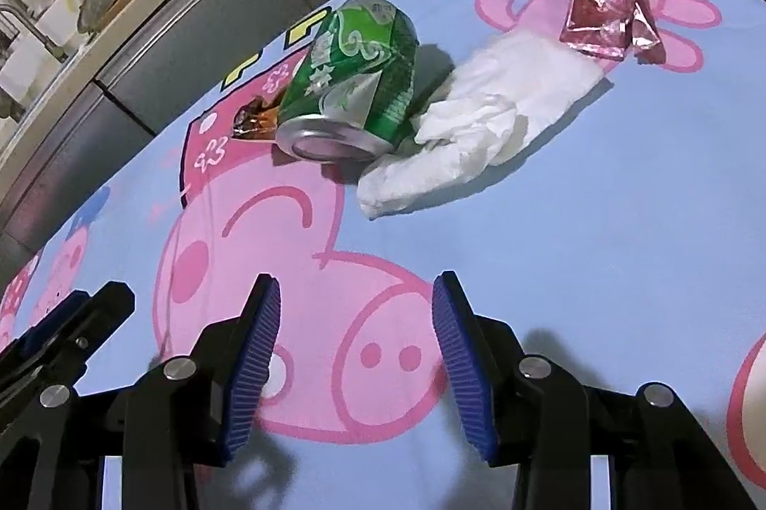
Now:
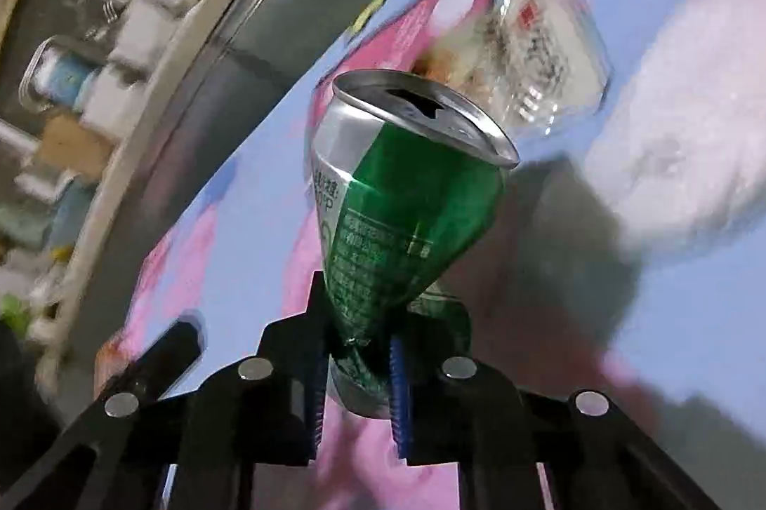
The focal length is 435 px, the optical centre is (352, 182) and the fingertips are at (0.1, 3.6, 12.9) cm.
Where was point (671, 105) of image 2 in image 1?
[454, 107]
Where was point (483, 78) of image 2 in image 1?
[327, 106]
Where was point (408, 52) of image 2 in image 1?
[270, 96]
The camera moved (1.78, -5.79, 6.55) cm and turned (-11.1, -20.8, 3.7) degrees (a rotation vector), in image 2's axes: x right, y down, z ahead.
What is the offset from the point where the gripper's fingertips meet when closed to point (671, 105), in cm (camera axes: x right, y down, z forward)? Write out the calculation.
Same point in image 1: (454, 107)
Lens distortion: too large to triangulate
Depth: about 11.8 cm
Right of the camera: about 11.0 cm
Down from the camera: about -2.7 cm
Offset = (right, down, depth) - fingertips = (11.0, -2.7, 11.8) - (0.1, 3.6, 12.9) = (10.9, -6.3, -1.1) cm
Would the fingertips close on that exact spot? no
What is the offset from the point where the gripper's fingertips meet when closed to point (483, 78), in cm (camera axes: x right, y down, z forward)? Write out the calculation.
Same point in image 1: (327, 106)
Lens distortion: small
Without the rotation = (327, 106) rotated by (11.1, 20.8, -3.7) degrees = (484, 5)
Parallax in y = 5 - 78 = -73 px
Pixels from centre = 5 - 182 = -177 px
Depth = (focal length * move down - pixels from centre * move ahead) / parallax = (435 * (-5.79) - (-177) * 6.55) / (-73) = (-2518.65 - (-1159.35)) / (-73) = -1359.3 / (-73) = 18.6 cm
Right of the camera: about 5.9 cm
Down from the camera: about -4.7 cm
Offset = (right, down, depth) - fingertips = (5.9, -4.7, 18.6) - (0.1, 3.6, 12.9) = (5.8, -8.3, 5.7) cm
Would the fingertips close on that exact spot? no
